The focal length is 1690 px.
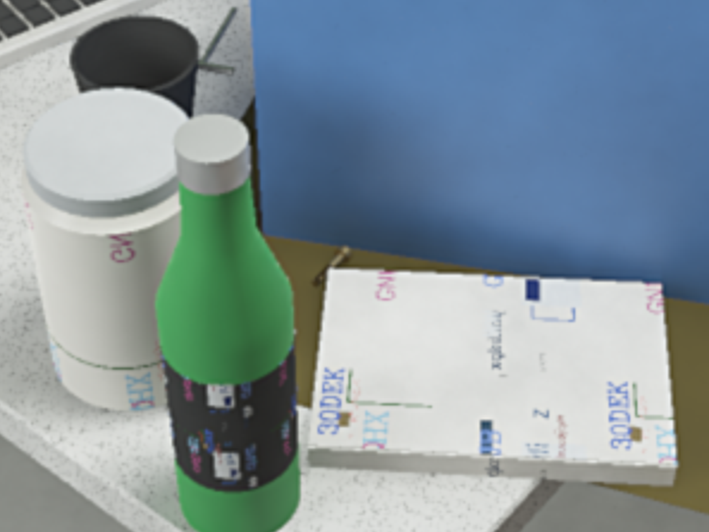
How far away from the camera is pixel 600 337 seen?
2.925 ft

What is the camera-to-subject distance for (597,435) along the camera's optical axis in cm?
84.5

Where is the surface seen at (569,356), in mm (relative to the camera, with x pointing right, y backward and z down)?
(112, -882, 47)

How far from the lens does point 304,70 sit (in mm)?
879

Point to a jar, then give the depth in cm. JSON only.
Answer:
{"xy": [103, 239], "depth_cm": 78.6}

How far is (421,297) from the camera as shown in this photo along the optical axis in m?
0.913

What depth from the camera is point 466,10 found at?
82.8 centimetres

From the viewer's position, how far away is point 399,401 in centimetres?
86.1

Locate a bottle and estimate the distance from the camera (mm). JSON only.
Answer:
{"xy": [227, 347], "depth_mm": 723}

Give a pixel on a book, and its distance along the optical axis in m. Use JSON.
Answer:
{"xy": [492, 378], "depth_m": 0.872}

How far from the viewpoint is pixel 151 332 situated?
0.836m

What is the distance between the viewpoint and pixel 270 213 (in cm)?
95.8

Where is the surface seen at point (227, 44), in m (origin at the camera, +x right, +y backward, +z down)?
(-0.082, -1.099, -0.145)
